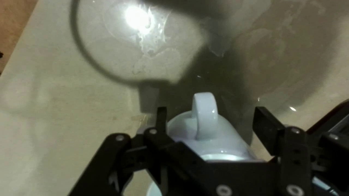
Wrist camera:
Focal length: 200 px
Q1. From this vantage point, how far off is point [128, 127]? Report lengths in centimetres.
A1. 19.6 centimetres.

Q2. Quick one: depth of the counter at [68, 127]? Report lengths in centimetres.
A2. 19.4 centimetres.

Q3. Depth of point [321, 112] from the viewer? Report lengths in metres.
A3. 0.195 metres.

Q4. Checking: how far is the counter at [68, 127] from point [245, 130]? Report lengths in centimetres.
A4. 17.4 centimetres.

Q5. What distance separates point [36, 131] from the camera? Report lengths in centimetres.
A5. 19.4 centimetres.

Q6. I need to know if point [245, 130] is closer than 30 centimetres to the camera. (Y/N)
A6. Y.

